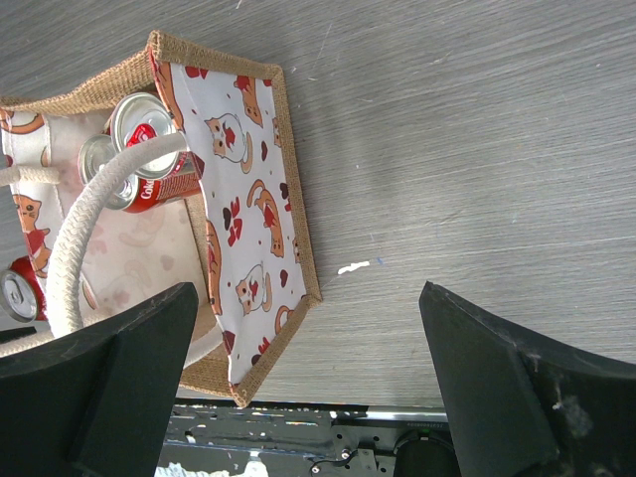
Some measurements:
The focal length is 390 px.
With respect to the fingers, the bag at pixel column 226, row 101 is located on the left.
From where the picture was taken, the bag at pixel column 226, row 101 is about 25.3 cm away.
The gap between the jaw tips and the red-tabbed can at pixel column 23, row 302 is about 33.8 cm.
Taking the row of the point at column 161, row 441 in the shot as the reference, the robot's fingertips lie above it.
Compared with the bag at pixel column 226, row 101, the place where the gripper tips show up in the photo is lower.
